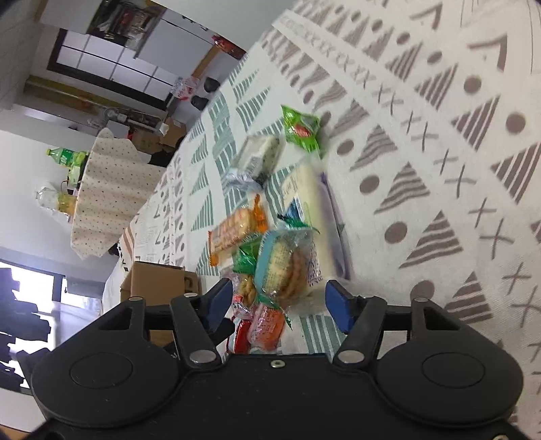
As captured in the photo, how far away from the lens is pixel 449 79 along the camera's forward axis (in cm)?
14.1

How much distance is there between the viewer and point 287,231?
192 millimetres

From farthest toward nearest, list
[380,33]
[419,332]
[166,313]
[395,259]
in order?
[380,33] > [395,259] > [166,313] > [419,332]

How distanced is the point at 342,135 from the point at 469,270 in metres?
0.161

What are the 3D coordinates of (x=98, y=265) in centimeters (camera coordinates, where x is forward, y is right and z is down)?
(152.8, -134.1, 32.2)

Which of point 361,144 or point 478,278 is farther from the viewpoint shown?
point 361,144

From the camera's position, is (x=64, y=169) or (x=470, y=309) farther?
(x=64, y=169)

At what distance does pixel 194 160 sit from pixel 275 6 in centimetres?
118.7

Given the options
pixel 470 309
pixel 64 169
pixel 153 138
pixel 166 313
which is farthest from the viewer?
pixel 153 138

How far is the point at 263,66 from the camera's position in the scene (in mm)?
370

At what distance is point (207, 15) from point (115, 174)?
97.1 centimetres

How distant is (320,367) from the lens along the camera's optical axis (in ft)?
0.175

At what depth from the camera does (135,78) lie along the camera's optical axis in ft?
8.053

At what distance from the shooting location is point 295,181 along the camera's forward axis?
22.3cm

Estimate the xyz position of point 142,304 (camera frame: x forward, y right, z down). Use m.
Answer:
(0.080, -0.050, 0.030)

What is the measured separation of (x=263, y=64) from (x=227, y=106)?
4.29 inches

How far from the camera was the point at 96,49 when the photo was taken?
1.878m

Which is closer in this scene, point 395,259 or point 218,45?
point 395,259

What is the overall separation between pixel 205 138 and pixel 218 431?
511 mm

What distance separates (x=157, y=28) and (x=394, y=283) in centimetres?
275.4

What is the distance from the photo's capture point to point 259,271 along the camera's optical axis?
0.660 ft

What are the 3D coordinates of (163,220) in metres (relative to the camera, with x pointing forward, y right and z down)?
(0.595, -0.290, -0.005)

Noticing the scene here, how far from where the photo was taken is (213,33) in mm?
1926
